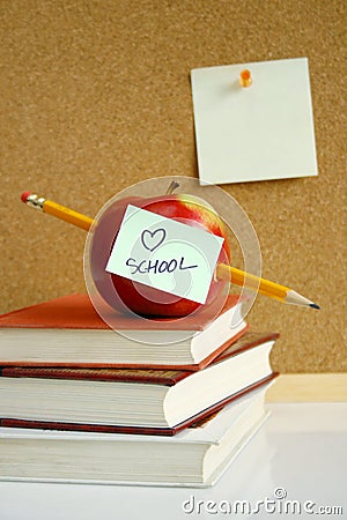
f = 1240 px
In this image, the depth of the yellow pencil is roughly 27.1 inches.
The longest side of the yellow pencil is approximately 7.0 inches.
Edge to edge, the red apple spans 3.1 inches.
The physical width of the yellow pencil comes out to 0.3 inches.
